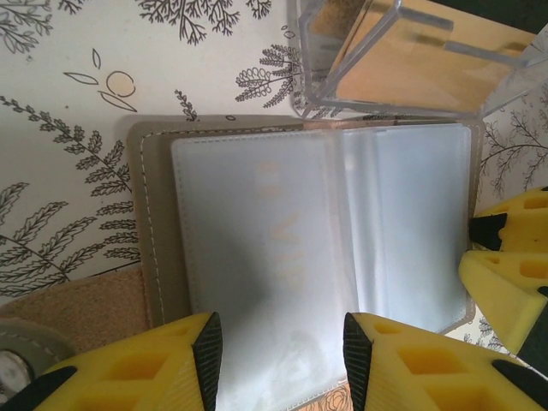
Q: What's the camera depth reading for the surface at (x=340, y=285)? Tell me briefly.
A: The surface at (x=340, y=285) sits about 12.3 centimetres away.
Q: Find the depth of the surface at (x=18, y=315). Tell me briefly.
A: About 8.4 centimetres.
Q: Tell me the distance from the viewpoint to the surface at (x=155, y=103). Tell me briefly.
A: Roughly 9.8 centimetres from the viewpoint.
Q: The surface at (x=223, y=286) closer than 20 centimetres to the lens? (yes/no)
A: yes
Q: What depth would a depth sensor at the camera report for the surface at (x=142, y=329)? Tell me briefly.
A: The surface at (x=142, y=329) sits about 9.9 centimetres away.
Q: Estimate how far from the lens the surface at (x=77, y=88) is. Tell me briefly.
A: 8.9 centimetres.
